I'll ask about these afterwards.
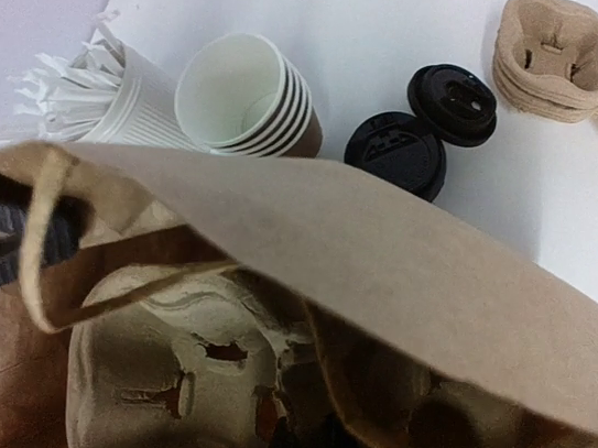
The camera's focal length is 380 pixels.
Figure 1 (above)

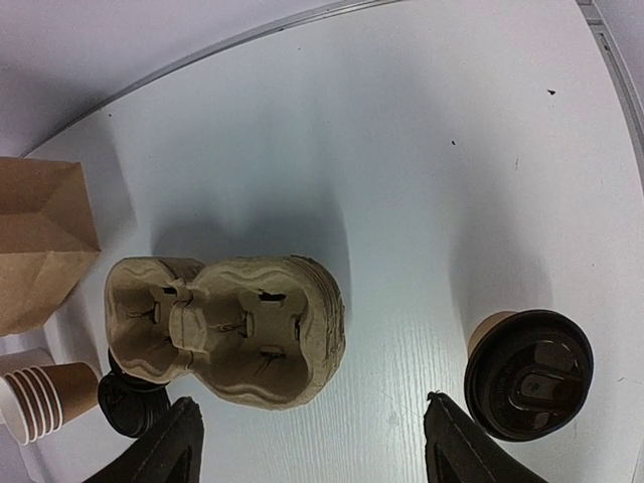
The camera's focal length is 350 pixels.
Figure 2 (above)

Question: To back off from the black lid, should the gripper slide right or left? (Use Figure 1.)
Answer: left

